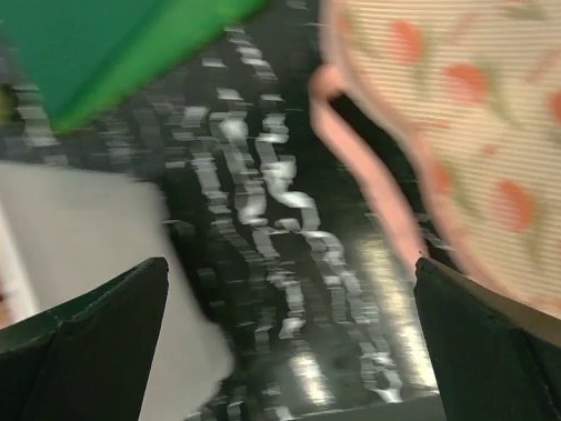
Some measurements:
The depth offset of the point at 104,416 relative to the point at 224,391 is -32 centimetres.
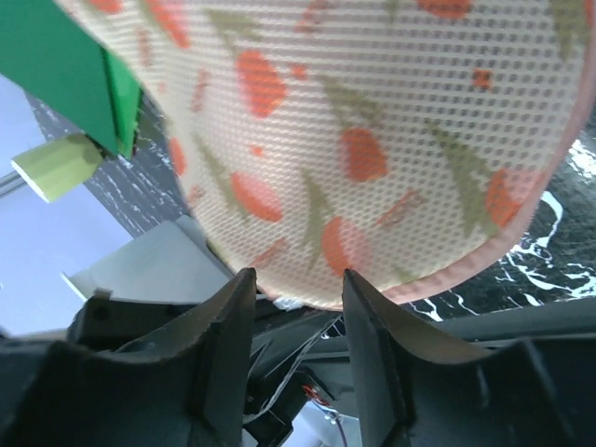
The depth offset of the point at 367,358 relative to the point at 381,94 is -3 centimetres.
